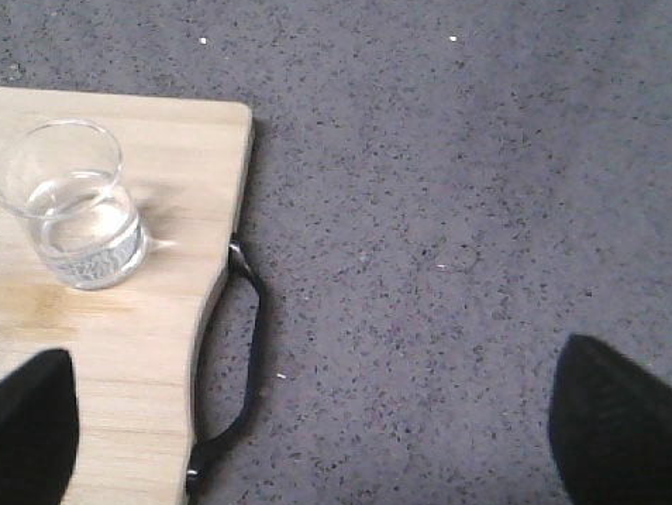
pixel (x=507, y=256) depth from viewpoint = 34.2 cm
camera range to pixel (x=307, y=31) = 42.6 cm
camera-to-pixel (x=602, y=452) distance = 10.2 cm
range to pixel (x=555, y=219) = 35.5 cm
